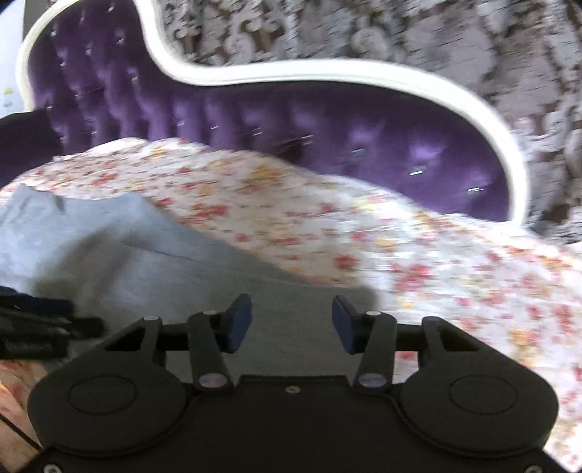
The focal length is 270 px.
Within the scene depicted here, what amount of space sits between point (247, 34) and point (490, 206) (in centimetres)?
53.8

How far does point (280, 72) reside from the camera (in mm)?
424

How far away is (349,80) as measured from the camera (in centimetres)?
38.8

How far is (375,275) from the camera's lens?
271 millimetres

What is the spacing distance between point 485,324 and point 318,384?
259 millimetres

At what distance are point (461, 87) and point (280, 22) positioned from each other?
0.344 m

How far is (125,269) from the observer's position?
0.793ft

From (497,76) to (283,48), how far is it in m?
0.390

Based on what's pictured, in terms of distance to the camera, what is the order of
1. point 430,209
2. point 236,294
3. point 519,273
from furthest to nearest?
point 430,209 → point 519,273 → point 236,294

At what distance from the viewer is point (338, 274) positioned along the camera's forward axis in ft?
0.885

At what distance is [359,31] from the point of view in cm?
34.4

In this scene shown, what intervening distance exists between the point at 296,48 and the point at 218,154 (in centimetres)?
25.5

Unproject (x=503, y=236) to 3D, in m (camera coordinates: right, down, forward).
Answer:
(0.335, 0.000, 0.340)

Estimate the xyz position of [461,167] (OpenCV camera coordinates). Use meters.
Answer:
(0.262, -0.109, 0.357)

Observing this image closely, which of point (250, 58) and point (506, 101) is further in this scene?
point (250, 58)

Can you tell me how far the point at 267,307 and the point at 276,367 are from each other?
5.7 centimetres

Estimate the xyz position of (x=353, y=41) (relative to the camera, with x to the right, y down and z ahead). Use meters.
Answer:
(0.099, -0.328, 0.361)

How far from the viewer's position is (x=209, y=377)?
57 millimetres

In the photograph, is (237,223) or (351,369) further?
(237,223)

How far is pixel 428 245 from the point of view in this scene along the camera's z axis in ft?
1.053

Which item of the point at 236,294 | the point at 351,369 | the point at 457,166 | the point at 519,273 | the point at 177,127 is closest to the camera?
the point at 351,369

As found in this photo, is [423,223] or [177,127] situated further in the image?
[177,127]

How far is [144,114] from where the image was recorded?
0.526 m
